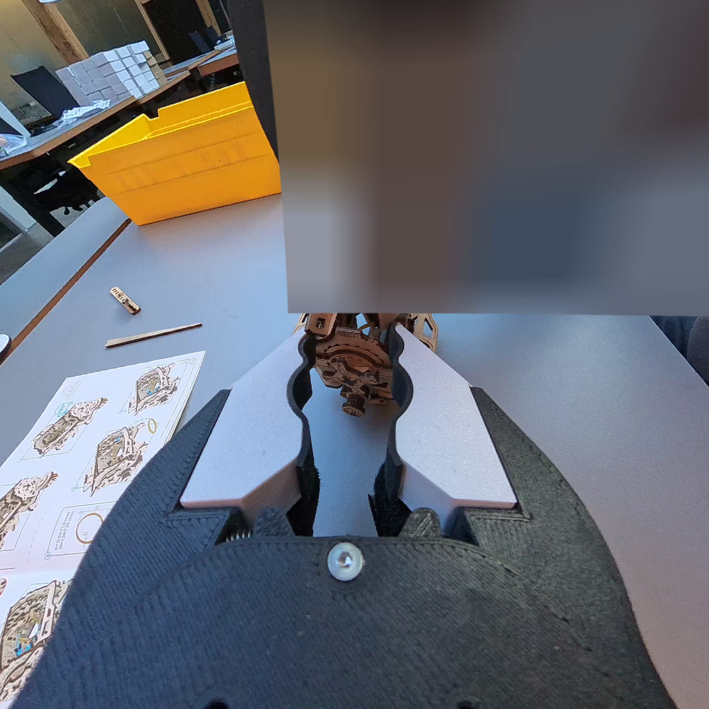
1. Which would the camera see as farther away: the yellow bin seen at (184, 161) or the grey table seen at (199, 276)?
the yellow bin
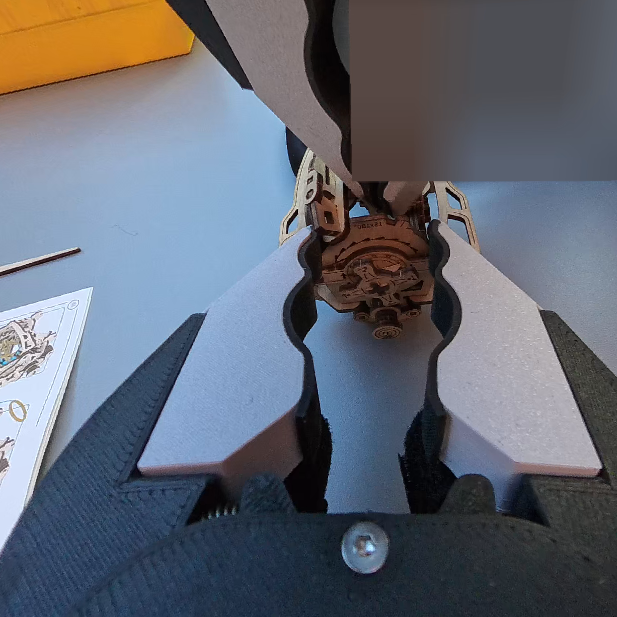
2. Which would the camera see as farther away: the wooden model seen at (373, 271) or the surface at (45, 157)?
the surface at (45, 157)
